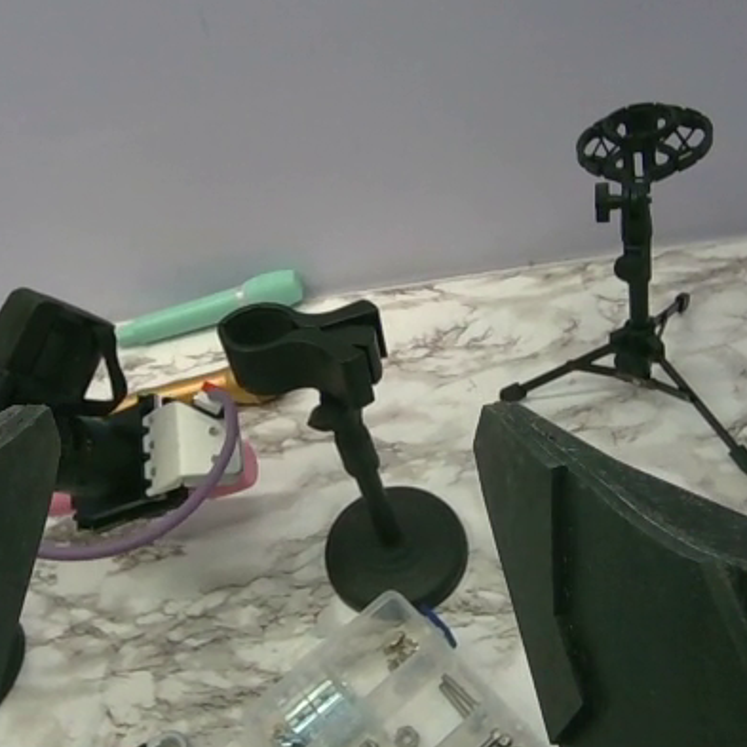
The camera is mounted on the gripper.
To line up with the round-based stand at [424, 567], the gripper must shift right.
Measured along the approach axis, the fingertips are short of the round-based stand at [424, 567] by 13 cm.
